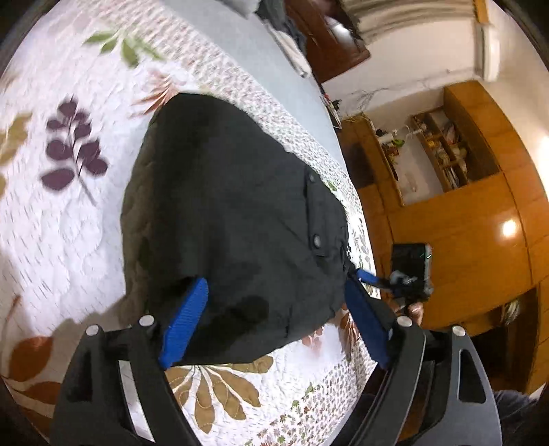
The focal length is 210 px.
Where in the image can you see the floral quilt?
(69,223)

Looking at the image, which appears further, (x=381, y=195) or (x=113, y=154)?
(x=381, y=195)

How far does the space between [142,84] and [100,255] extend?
0.789ft

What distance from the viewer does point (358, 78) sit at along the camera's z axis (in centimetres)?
157.2

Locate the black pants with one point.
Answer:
(223, 206)

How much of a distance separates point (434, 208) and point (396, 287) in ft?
5.29

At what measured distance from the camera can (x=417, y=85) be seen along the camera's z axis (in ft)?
5.19

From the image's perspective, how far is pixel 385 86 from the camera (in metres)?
1.65

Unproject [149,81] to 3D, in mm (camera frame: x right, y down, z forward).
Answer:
(-186, -211, 211)

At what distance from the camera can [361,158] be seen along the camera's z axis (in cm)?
200.0

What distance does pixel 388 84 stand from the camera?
5.302ft

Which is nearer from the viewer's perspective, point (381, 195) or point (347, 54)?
point (347, 54)

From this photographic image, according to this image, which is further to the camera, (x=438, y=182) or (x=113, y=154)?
(x=438, y=182)

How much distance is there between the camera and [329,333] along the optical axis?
0.38 meters

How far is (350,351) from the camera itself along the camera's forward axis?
43.9 cm

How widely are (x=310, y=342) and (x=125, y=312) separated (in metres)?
0.29

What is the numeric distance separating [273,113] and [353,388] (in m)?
0.80

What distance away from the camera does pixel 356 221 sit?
0.85 meters

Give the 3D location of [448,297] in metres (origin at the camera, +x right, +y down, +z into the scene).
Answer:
(1.436, 0.604, 1.233)

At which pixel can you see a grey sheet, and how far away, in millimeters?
(275, 69), 712 millimeters
